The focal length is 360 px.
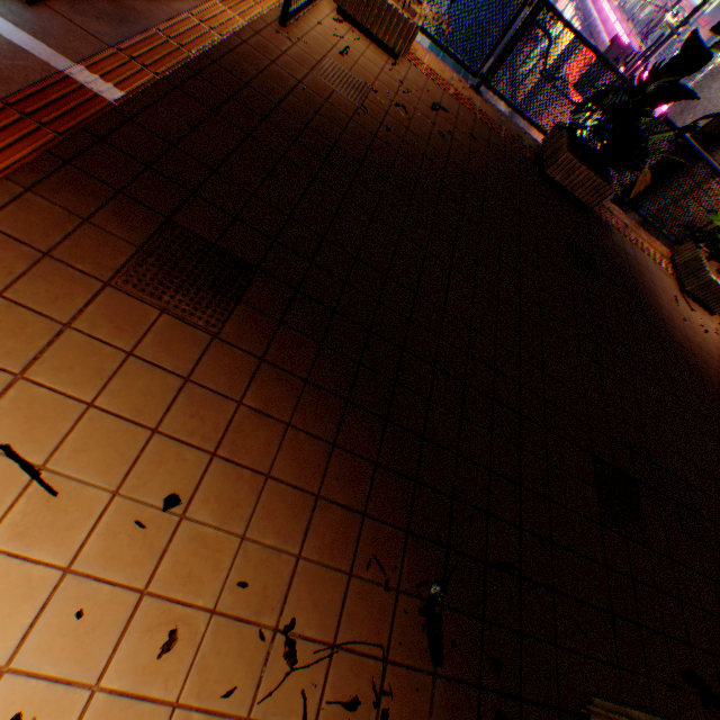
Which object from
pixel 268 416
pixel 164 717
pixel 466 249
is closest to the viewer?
pixel 164 717

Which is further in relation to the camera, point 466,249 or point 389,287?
point 466,249

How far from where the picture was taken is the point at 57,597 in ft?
4.31

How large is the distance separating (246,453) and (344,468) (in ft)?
1.80

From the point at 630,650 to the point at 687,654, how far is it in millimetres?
683

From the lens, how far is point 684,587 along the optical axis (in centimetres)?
297

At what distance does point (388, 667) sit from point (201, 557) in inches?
40.7

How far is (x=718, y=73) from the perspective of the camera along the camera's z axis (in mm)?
6938

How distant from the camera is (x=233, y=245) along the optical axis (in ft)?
7.64

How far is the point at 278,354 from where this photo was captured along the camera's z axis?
7.04 ft

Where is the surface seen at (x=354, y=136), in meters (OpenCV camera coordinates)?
(-0.05, -2.21, 3.56)

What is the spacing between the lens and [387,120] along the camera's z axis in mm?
4004

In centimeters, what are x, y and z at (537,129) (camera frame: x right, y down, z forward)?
(300, -389, 609)

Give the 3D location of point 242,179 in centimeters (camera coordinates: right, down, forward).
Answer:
(-85, -131, 261)

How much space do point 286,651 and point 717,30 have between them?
23.7 ft

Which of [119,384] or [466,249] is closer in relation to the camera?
[119,384]

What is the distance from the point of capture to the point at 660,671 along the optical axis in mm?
2482

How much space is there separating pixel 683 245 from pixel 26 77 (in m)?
9.06

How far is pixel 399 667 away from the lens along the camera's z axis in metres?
1.74

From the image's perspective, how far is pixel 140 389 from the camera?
172 cm

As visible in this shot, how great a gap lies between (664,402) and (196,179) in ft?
17.4

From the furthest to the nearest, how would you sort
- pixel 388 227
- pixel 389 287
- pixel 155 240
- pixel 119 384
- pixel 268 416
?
pixel 388 227 → pixel 389 287 → pixel 155 240 → pixel 268 416 → pixel 119 384
